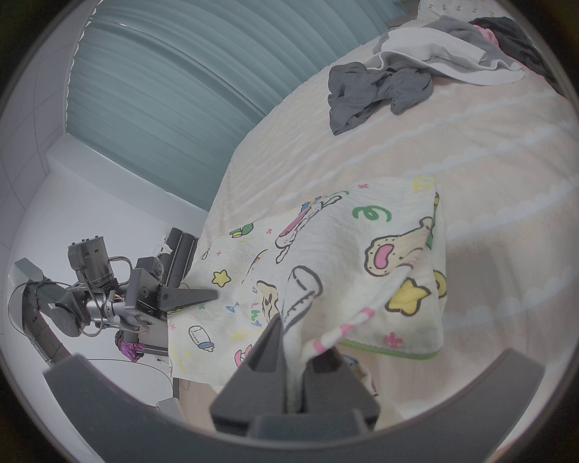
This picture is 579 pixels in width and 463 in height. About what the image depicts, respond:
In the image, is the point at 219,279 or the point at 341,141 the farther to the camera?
the point at 341,141

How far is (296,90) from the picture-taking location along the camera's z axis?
776 mm

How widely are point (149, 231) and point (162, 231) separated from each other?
186 millimetres

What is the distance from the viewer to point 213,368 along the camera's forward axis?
0.397 feet

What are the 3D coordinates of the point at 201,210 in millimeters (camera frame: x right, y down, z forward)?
(-1322, -316, 2147)

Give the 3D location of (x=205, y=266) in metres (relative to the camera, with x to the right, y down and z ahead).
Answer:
(-0.108, 0.044, 0.183)

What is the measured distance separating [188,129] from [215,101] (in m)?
0.401

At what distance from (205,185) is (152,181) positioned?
79.4 cm

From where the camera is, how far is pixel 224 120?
1.172 metres

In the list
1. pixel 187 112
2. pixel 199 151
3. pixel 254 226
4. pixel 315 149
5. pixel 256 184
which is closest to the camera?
pixel 254 226

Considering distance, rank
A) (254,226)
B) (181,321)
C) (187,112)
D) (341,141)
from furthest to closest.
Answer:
(187,112) → (341,141) → (254,226) → (181,321)

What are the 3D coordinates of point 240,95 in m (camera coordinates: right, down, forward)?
(-0.401, -1.125, 1.001)

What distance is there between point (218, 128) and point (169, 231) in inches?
57.51

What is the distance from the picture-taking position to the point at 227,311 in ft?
0.507

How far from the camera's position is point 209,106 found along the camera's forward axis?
41.02 inches

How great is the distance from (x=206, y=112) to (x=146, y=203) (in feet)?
4.550

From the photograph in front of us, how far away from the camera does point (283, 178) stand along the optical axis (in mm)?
363

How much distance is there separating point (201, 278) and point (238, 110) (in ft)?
4.882

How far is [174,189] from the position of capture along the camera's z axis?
1.790 m

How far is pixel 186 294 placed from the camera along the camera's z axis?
155 mm

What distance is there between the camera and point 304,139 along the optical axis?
0.380 metres

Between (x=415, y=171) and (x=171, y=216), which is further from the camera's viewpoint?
(x=171, y=216)
